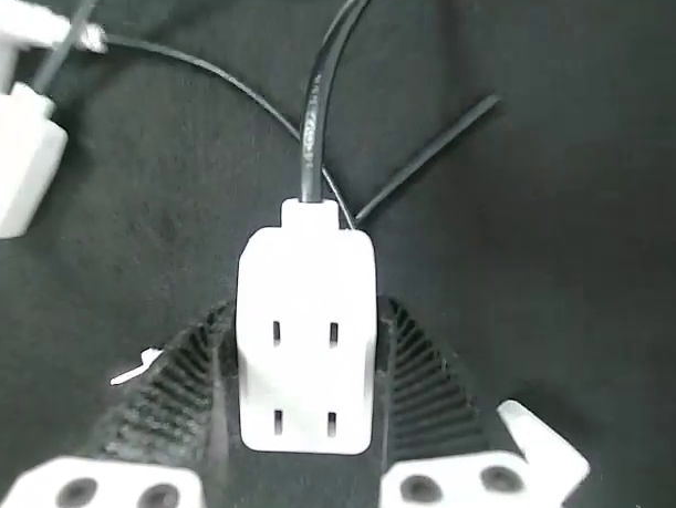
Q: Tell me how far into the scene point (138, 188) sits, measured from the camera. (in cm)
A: 18.8
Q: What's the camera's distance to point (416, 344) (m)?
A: 0.113
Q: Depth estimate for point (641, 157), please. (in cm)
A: 17.3
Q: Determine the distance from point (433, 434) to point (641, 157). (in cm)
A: 13.7
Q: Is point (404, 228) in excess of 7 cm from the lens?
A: Yes
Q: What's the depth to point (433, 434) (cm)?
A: 8.8
